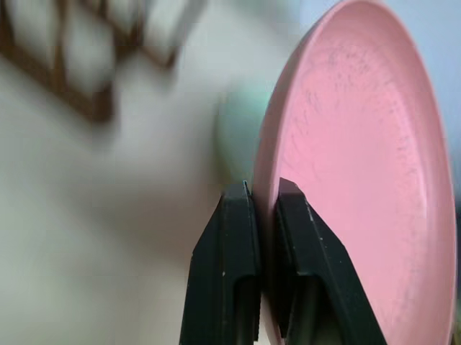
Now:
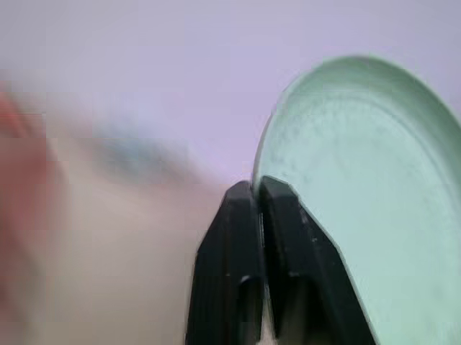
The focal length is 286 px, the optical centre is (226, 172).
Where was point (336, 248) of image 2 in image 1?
on the gripper
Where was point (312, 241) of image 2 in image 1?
on the gripper
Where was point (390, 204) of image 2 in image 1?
out of view
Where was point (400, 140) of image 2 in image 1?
out of view
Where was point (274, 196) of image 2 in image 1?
on the gripper
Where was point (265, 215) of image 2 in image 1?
on the gripper
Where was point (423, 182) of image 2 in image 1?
out of view
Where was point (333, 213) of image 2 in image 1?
out of view
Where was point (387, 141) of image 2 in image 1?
out of view
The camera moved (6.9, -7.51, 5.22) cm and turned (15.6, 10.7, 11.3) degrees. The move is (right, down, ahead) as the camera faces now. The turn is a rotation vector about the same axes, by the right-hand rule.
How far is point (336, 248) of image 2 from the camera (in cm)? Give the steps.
Same point in image 1: it moves with the camera, so can't triangulate
Depth by eye ≈ 6.7 cm
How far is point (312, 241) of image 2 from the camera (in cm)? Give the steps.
Same point in image 1: it moves with the camera, so can't triangulate
Depth by eye ≈ 6.7 cm
